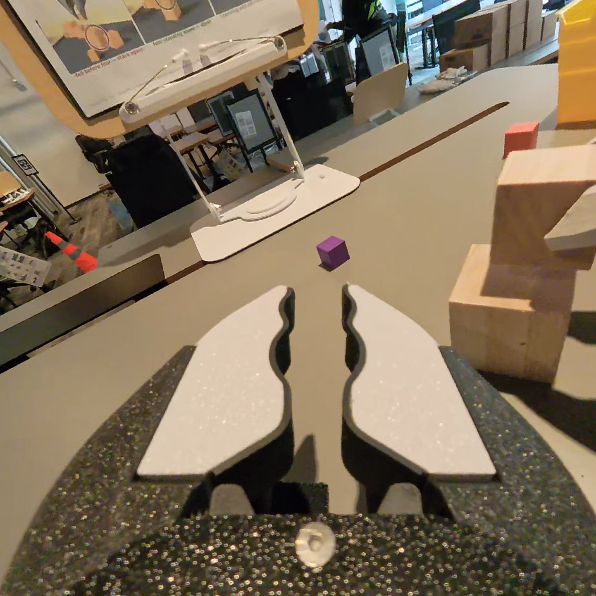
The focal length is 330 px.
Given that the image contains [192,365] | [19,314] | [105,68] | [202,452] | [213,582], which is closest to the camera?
[213,582]

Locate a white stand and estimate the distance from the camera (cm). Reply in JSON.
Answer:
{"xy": [278, 214], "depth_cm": 44.2}

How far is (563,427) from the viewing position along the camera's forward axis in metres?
0.144

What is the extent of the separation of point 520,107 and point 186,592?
1.963ft

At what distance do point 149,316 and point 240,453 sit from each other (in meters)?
0.327

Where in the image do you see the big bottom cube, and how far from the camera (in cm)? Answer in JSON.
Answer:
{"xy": [510, 330], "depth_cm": 15.2}

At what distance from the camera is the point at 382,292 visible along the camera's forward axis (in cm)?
26.2

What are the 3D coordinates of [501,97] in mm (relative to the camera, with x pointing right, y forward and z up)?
(310, 508, 301)

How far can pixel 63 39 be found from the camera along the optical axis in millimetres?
377

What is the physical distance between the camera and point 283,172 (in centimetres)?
211.5

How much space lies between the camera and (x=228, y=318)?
109 mm

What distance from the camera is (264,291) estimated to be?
32.2 cm

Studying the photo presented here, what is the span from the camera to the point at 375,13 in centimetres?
358.4

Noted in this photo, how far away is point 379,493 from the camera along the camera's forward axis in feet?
0.234

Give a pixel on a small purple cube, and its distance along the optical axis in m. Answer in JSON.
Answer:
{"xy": [332, 251], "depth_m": 0.302}

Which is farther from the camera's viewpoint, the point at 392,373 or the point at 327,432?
the point at 327,432

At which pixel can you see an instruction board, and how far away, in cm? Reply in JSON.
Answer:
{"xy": [145, 8], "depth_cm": 39.1}

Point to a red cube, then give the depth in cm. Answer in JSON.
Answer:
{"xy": [521, 139], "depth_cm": 34.0}

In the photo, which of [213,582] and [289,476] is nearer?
[213,582]

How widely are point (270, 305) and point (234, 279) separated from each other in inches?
9.88

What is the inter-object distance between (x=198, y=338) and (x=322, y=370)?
0.430ft

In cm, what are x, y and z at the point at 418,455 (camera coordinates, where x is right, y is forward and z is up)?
(2.4, 6.4, -3.2)
